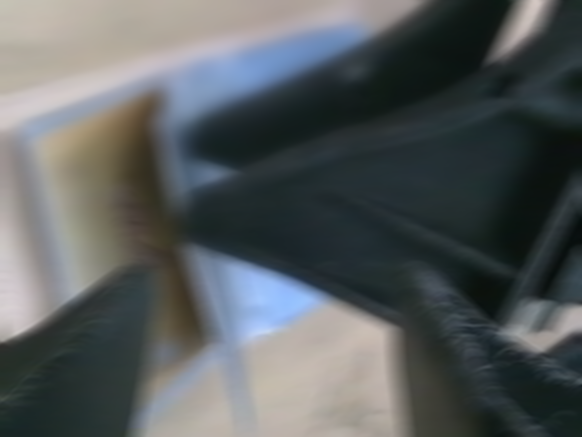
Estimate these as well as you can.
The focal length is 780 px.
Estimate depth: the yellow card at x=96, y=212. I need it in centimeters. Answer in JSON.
{"value_cm": 21.9}

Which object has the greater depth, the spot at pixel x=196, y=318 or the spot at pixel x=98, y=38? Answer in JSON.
{"value": "spot at pixel x=196, y=318"}

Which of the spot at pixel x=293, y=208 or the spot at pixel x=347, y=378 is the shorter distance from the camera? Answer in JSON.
{"value": "spot at pixel x=293, y=208"}

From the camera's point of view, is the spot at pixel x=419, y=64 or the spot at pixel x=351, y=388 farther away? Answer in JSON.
{"value": "spot at pixel x=351, y=388"}

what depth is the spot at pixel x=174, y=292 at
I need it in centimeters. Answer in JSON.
{"value_cm": 24.3}

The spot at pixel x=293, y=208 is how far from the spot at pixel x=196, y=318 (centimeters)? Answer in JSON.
{"value_cm": 8.7}

